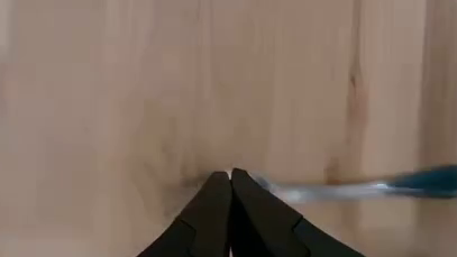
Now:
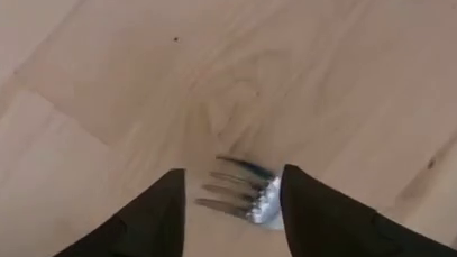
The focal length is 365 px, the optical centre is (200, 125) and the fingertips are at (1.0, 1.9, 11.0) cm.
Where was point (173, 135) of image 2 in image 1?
[130, 194]
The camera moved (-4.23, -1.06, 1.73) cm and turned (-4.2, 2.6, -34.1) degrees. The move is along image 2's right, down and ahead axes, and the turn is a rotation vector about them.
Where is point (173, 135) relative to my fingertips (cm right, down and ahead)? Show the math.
Match in image 1: (130, 194)
Lens distortion: small
Without the rotation = (130, 194) rotated by (4.2, -2.6, 34.1) degrees = (95, 113)
Parallax in x = 95 - 173 = -78 px
Pixels from centre = 95 - 200 = -105 px
Depth = (focal length * move right - pixels from centre * move ahead) / parallax = (365 * (-4.23) - (-105) * 1.73) / (-78) = (-1543.95 - (-181.65)) / (-78) = -1362.3 / (-78) = 17.5 cm
Right of the camera = (x - centre x) * depth / focal length = (173 - 200) * 17.5 / 365 = -1.3 cm
Down from the camera = (y - centre y) * depth / focal length = (135 - 125) * 17.5 / 365 = 0.5 cm
From the fingertips = (right, down, depth) - fingertips = (-1.3, 0.5, 17.5) - (1.0, 1.9, 11.0) = (-2.3, -1.4, 6.5) cm
Is that point where the fingertips would close? no
